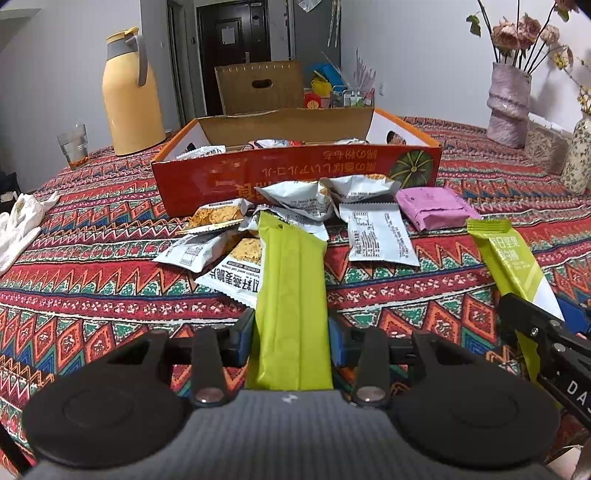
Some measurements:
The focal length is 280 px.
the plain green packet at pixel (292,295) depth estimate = 14.8 centimetres.
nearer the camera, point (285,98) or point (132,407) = Point (132,407).
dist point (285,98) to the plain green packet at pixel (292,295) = 121.4 centimetres.
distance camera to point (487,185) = 35.2 centimetres.
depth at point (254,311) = 14.4 centimetres.
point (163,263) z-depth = 23.7 centimetres.
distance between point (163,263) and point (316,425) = 22.6 centimetres.
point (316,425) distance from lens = 5.0 centimetres.
